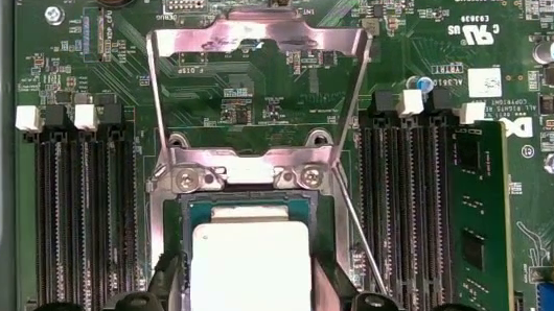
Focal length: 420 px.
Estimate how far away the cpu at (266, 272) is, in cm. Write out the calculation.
Actual span ≈ 4.3 cm
Edges: (189, 272), (310, 272)
Span in the image = 310 - 189 = 121 px
Depth = focal length * actual span / span in the image = 420 * 4.3 / 121 = 14.9 cm
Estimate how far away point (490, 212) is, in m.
0.14
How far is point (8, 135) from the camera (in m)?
0.16
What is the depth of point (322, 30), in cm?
16.4
